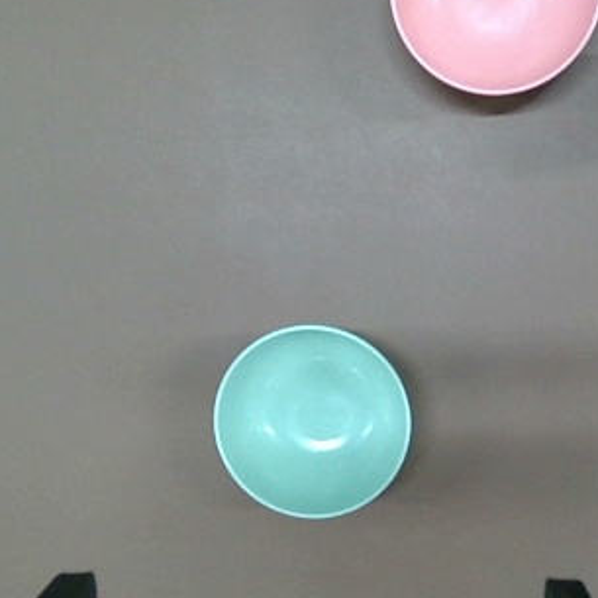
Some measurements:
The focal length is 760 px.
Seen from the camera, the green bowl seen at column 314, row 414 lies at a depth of 56.9 cm.
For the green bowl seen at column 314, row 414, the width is 13.9 cm.
